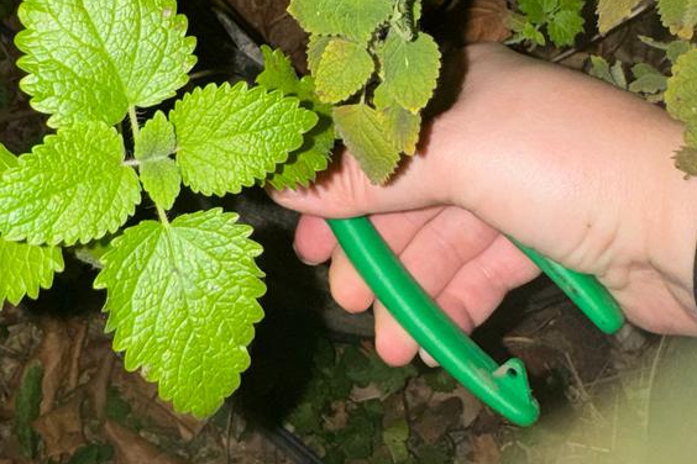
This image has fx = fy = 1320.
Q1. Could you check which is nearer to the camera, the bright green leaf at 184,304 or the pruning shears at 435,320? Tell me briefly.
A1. the bright green leaf

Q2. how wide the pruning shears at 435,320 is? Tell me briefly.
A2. Roughly 5.8 centimeters.

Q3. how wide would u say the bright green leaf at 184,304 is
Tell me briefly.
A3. I'd say 4.9 centimeters.

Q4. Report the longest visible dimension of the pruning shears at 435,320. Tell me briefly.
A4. 21.1 centimeters, roughly.

